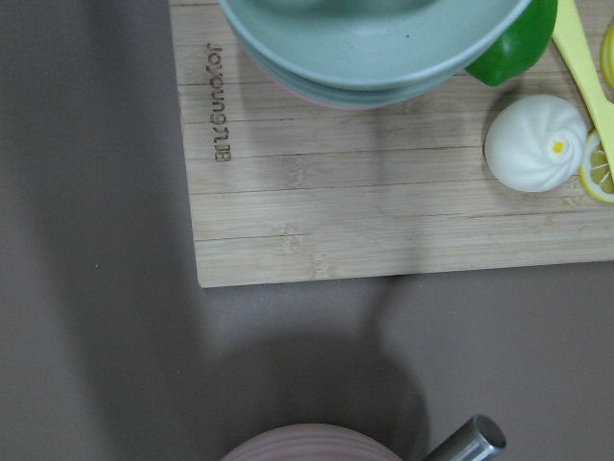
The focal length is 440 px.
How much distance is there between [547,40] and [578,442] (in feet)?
1.04

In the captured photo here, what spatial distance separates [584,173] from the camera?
11.71 inches

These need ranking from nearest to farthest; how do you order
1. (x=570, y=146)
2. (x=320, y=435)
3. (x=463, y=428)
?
(x=463, y=428)
(x=570, y=146)
(x=320, y=435)

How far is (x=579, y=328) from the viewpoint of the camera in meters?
0.34

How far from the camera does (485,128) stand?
290 mm

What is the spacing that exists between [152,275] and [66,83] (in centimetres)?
13.6

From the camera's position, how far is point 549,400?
353 millimetres

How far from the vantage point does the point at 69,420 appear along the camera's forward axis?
1.076 feet

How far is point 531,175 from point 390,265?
104mm

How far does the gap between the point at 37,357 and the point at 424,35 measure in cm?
32.7

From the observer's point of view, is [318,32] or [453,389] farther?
[453,389]

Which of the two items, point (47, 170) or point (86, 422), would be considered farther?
point (86, 422)

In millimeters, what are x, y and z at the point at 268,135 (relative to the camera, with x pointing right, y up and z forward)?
(-25, 59, 281)

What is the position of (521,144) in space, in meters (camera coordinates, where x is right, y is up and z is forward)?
(0.127, 0.050, 0.263)

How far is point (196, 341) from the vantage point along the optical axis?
323 mm

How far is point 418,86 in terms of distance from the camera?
0.18m

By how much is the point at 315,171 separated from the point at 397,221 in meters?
0.07

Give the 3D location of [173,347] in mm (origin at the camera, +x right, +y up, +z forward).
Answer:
(-98, -86, 322)

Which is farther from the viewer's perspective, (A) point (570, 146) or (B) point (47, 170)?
(B) point (47, 170)

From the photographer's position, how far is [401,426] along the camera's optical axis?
0.35m

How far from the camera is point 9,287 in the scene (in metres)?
0.30

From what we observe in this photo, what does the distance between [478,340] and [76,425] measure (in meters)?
0.31

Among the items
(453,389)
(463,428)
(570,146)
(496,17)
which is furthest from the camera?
(453,389)
